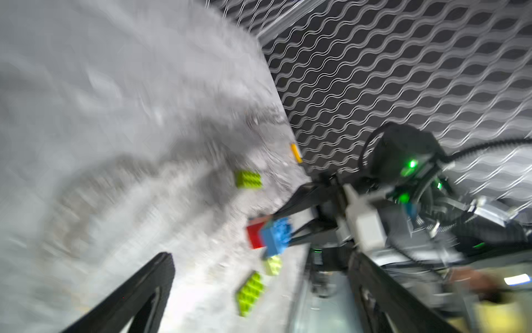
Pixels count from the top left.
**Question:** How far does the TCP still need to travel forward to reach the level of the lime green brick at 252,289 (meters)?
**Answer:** roughly 0.124 meters

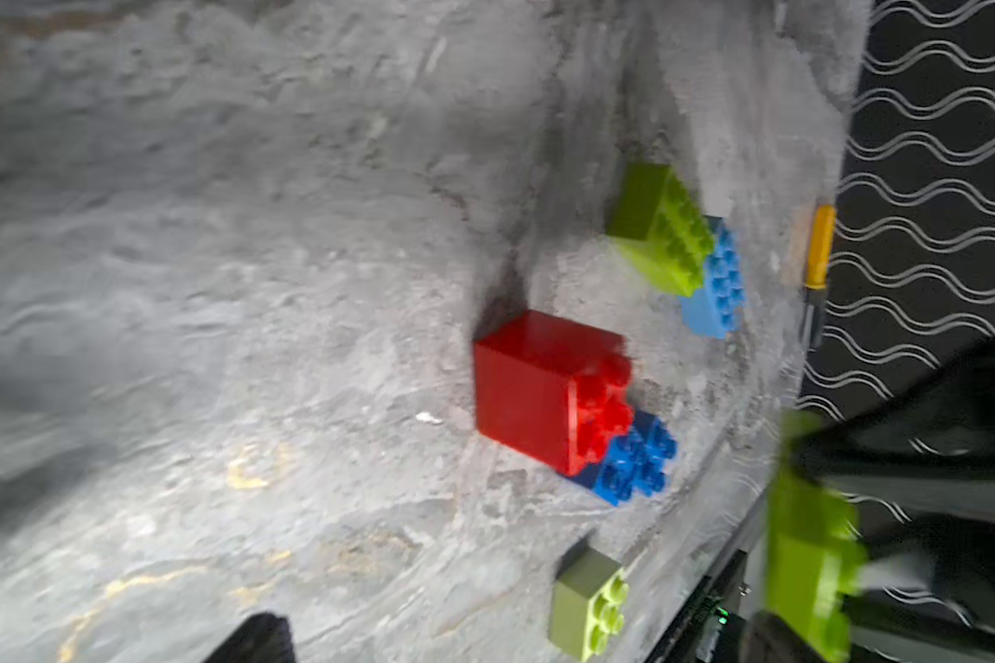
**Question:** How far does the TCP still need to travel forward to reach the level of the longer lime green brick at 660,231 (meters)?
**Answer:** roughly 0.160 meters

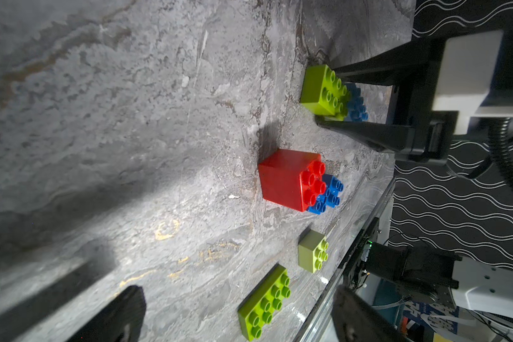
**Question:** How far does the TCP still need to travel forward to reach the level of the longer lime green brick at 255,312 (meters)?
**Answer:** roughly 0.056 meters

